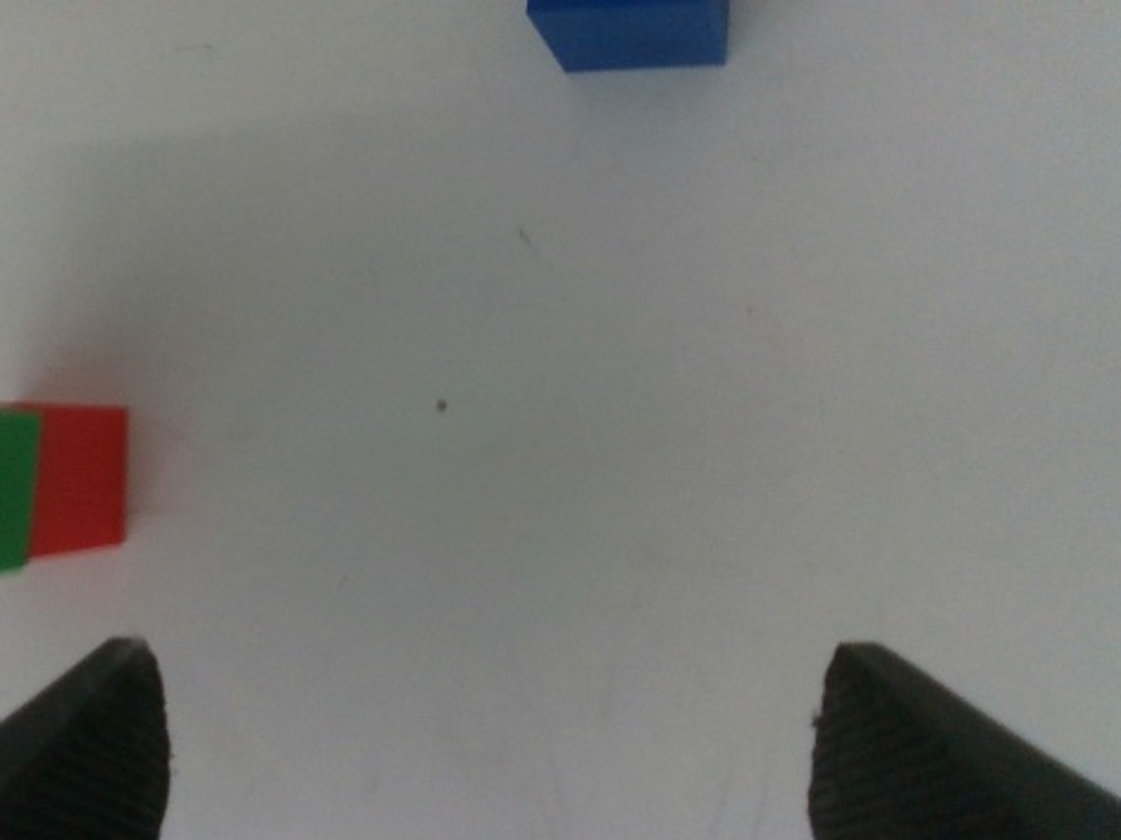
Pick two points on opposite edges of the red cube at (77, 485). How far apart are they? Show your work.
True span ≈ 5.0 cm
Opposite edges: (67, 404), (86, 548)
Span in the image = √((86 − 67)² + (548 − 404)²) = 145 px
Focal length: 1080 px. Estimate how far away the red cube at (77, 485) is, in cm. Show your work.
Distance = focal length × true span ÷ span in the image = 1080 × 5.0 ÷ 145 = 37.2 cm
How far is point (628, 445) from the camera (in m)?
0.328
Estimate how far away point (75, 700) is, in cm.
9.8
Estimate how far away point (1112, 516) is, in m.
0.285
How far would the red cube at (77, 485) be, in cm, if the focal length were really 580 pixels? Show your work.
Distance = focal length × true span ÷ span in the image = 580 × 5.0 ÷ 145 = 20.0 cm
